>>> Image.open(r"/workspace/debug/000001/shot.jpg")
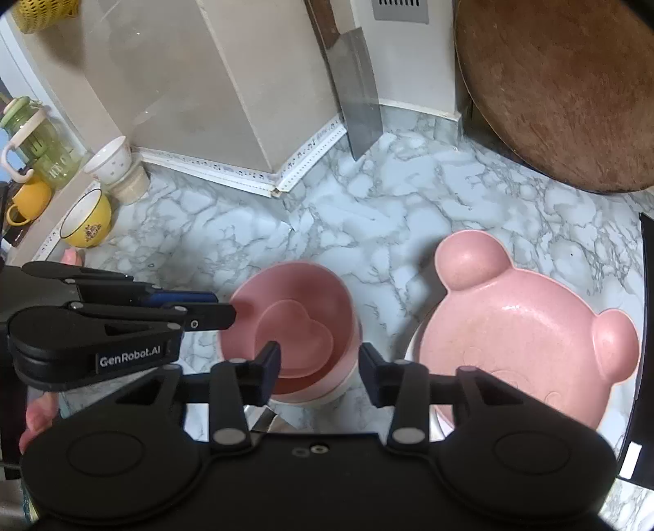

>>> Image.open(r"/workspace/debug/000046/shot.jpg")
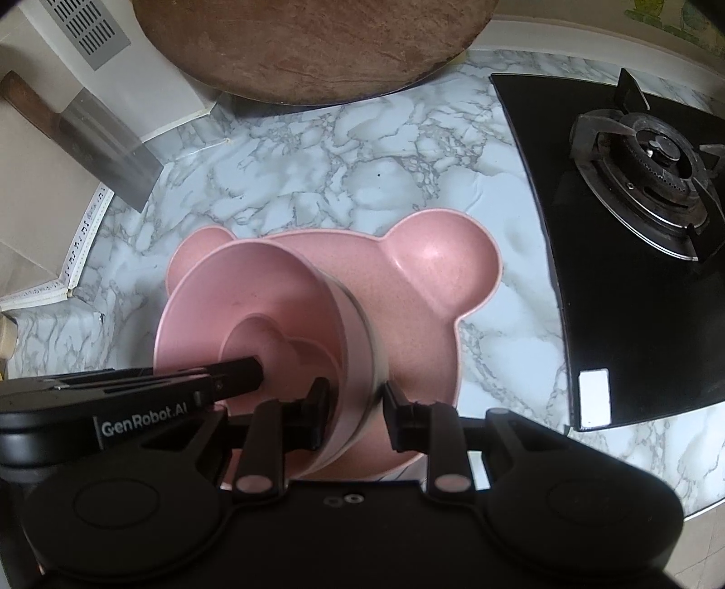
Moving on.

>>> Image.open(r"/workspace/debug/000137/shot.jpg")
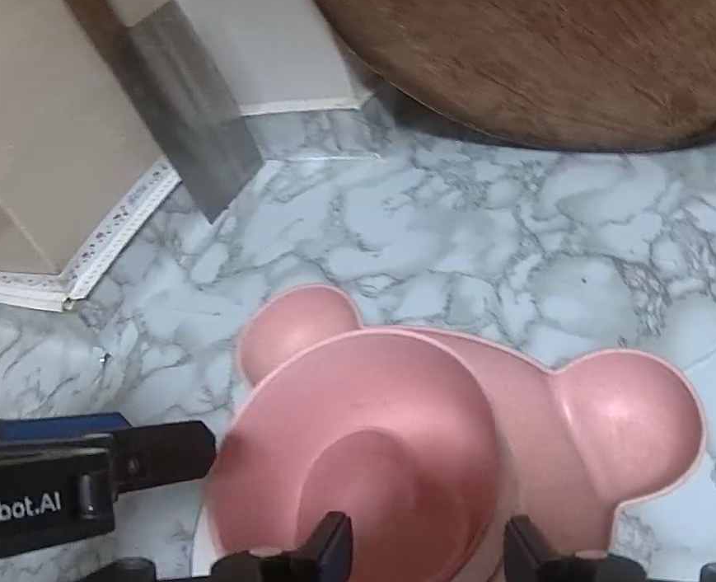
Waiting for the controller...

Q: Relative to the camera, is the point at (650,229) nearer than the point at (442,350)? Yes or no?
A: No
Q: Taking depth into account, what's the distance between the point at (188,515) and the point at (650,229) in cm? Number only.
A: 35.4
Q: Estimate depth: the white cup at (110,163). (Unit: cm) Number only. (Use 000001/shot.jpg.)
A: 44.7
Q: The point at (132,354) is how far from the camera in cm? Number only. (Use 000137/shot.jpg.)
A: 47.1
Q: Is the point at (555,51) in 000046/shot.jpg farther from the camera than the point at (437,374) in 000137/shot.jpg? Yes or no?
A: Yes
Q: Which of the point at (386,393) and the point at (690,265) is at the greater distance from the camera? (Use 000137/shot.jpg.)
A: point at (690,265)
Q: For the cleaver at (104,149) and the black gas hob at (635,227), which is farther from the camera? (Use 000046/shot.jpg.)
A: cleaver
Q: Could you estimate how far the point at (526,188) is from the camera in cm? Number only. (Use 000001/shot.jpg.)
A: 35.3
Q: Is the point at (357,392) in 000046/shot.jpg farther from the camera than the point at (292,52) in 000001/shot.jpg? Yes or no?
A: No
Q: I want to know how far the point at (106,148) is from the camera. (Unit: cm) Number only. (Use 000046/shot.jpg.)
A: 32.0
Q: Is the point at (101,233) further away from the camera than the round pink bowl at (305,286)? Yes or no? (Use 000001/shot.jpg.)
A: Yes
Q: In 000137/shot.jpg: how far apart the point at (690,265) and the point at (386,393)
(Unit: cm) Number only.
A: 23.9
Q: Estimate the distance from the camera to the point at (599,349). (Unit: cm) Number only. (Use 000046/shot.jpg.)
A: 19.3
